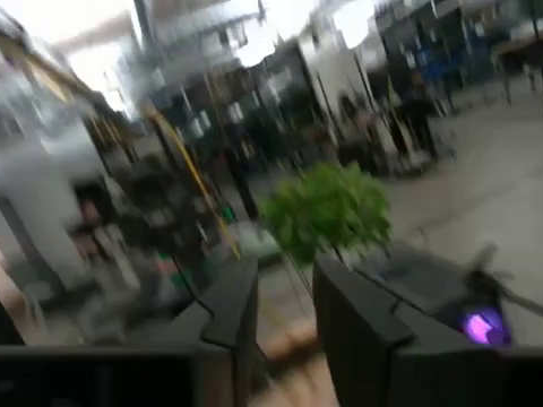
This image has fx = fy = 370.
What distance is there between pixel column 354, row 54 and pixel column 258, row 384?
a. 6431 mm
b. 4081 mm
b. 4081 mm
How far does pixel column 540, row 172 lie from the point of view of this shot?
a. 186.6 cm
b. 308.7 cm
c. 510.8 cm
b. 308.7 cm
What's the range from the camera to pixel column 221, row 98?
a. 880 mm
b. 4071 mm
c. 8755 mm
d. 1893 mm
b. 4071 mm
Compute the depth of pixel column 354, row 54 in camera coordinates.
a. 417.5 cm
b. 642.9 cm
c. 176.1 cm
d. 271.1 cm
a. 417.5 cm
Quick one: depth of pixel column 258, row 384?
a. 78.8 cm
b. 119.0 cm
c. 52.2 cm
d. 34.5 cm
a. 78.8 cm
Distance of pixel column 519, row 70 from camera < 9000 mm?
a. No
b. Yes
b. Yes
